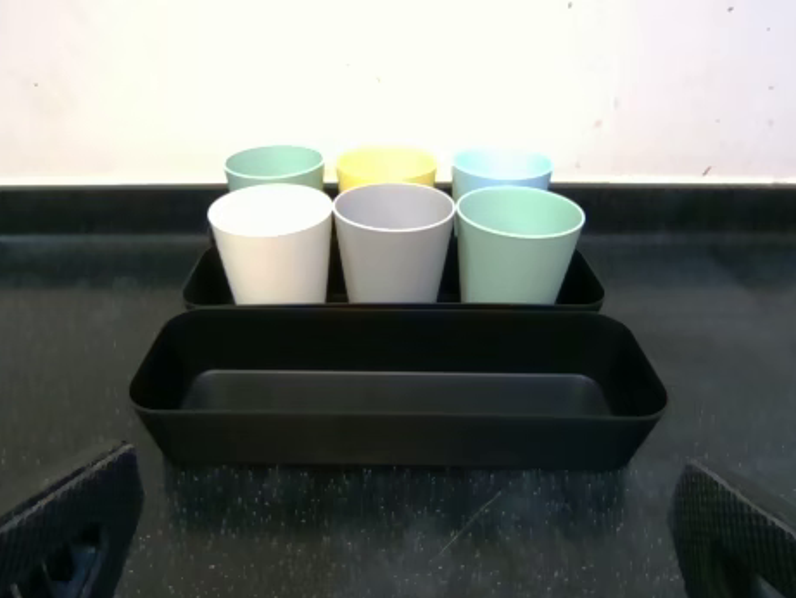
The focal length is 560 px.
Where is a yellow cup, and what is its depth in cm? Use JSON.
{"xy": [372, 165], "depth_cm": 44.5}
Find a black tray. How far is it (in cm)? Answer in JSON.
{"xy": [337, 386], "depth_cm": 34.0}
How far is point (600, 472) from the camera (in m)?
0.28
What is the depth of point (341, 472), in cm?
28.9
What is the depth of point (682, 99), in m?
0.45
